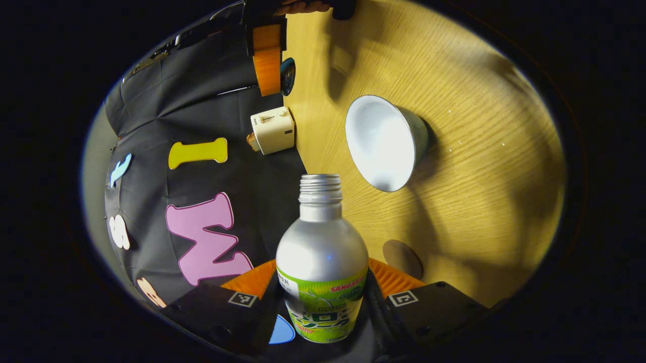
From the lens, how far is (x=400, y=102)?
0.386ft

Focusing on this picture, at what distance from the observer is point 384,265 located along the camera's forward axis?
0.105 m

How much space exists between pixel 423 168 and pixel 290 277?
0.146m

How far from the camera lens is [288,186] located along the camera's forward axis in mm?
642

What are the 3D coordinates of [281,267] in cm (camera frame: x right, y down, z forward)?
(-2.4, 5.7, 8.4)

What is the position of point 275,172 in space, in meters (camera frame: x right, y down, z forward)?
(-0.194, -0.058, 0.651)

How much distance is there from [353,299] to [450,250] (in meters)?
0.118

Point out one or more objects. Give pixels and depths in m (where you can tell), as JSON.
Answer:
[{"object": "water bottle", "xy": [322, 252]}, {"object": "round brown coaster", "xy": [402, 258]}, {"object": "white toaster", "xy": [272, 130], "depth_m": 0.567}, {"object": "teacup", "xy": [386, 143]}]

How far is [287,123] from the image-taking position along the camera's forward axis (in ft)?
1.893

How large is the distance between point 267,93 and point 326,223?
174 mm

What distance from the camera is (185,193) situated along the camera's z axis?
1.546 feet

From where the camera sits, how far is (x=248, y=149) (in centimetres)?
66.1

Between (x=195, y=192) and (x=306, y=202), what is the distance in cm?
62.5

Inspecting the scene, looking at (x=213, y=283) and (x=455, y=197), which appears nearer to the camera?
(x=455, y=197)

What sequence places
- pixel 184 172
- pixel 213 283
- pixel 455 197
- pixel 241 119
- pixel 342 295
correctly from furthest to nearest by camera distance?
pixel 241 119 > pixel 184 172 > pixel 213 283 > pixel 455 197 > pixel 342 295

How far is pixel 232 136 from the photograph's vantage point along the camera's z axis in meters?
0.670

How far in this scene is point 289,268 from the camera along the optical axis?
0.079m

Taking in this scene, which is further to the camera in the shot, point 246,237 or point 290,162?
point 290,162
